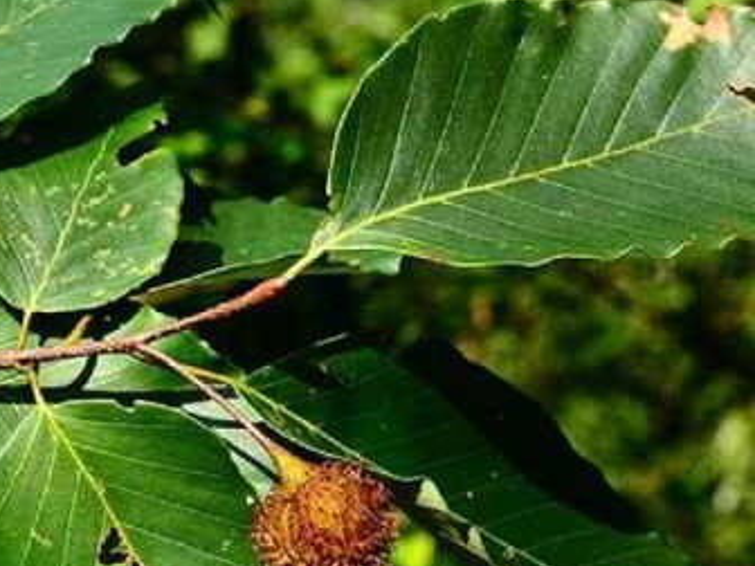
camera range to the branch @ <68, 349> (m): 0.302
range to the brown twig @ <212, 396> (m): 0.299
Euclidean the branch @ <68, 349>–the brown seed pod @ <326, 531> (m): 0.042
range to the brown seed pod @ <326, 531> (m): 0.292
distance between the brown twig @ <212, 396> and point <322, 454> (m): 0.016
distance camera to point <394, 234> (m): 0.301
